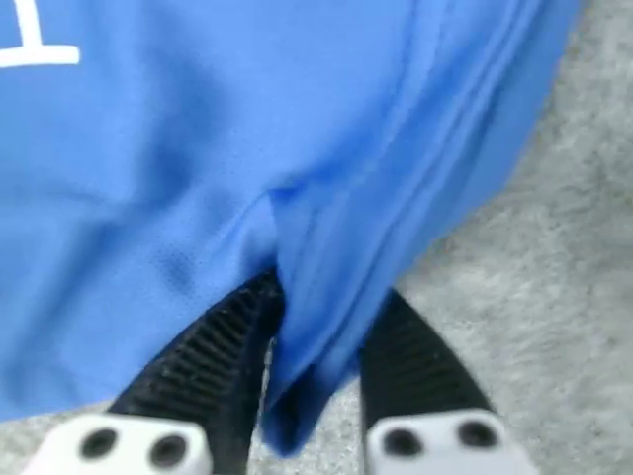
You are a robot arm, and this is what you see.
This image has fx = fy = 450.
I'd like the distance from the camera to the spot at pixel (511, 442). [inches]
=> 2.9 inches
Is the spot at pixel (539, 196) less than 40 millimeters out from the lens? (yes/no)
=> No
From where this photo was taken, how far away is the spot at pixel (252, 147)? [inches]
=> 4.3 inches
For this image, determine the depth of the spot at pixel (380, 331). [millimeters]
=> 105 millimeters
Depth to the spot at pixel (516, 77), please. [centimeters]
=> 9.3 centimeters
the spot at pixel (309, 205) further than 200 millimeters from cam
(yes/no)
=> No
